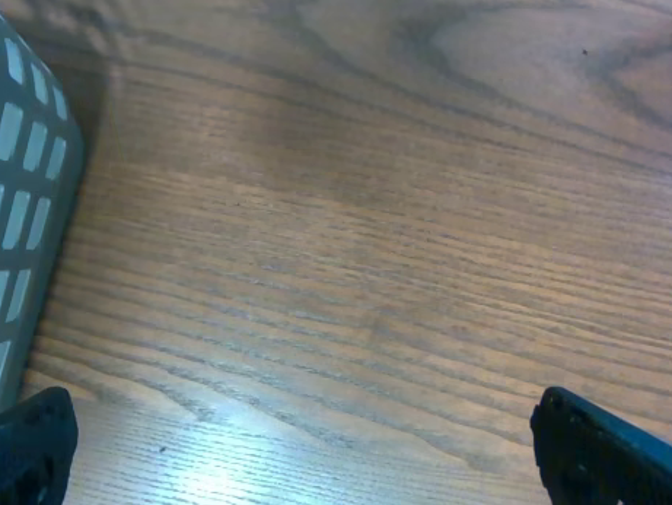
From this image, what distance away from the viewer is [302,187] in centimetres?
28.2

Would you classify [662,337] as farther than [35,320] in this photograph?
Yes

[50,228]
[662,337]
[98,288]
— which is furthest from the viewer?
[662,337]

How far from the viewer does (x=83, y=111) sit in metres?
0.276

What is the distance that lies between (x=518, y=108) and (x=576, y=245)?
8.9 cm

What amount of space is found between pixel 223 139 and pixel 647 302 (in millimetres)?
270

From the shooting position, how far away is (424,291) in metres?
0.283

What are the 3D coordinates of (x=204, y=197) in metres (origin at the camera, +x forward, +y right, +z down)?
(0.278, -0.079, -0.033)

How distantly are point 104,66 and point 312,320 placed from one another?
200 millimetres

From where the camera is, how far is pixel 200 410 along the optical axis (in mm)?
271

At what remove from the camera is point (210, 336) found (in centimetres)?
27.4

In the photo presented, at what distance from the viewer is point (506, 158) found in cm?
29.1

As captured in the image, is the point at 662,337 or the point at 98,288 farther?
the point at 662,337

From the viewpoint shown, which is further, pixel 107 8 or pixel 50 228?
pixel 107 8

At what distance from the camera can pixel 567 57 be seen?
297 mm

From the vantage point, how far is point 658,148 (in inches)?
11.71

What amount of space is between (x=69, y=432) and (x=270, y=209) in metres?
0.199

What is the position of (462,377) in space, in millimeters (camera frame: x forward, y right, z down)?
(282, 73, 72)

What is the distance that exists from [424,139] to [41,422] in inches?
9.94

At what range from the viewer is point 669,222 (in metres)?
0.295

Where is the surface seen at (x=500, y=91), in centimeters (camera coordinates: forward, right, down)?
(29.3, 9.9, -9.8)

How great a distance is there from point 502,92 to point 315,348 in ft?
0.624

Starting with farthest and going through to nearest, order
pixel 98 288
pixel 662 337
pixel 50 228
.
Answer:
pixel 662 337
pixel 98 288
pixel 50 228
